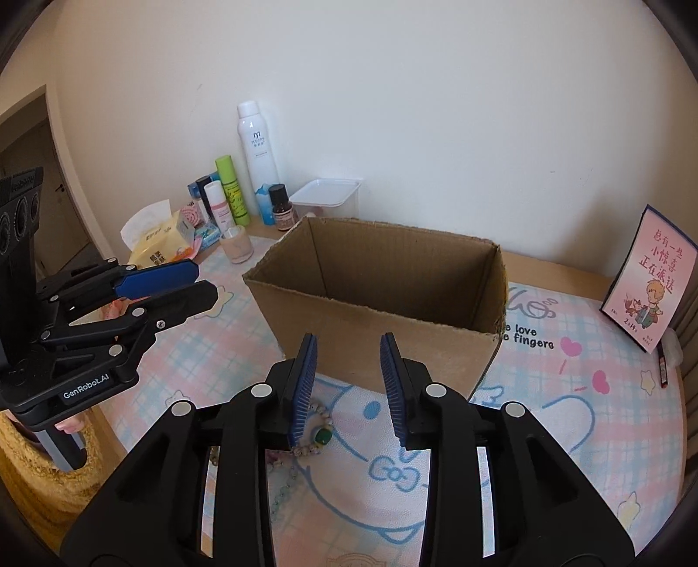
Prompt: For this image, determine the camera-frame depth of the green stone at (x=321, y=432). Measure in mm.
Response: 209 millimetres.

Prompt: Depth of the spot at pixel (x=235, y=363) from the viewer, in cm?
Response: 27.4 centimetres.

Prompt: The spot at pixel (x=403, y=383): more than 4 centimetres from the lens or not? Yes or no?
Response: Yes.

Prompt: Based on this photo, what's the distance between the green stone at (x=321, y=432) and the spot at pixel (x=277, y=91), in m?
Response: 0.485 metres.

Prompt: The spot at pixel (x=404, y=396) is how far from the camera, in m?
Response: 0.078 metres.

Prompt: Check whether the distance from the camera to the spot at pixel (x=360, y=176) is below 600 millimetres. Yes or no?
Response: Yes.

